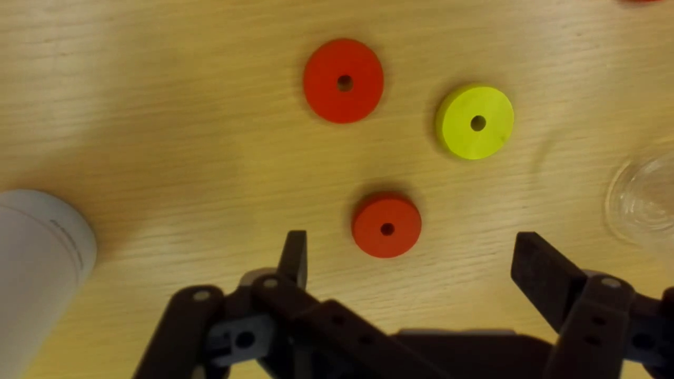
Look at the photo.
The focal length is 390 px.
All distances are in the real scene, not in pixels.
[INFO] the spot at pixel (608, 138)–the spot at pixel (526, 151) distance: 0.043 m
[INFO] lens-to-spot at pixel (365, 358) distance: 0.079 m
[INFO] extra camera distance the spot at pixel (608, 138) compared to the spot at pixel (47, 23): 0.035 m
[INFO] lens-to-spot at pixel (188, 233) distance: 0.209 m
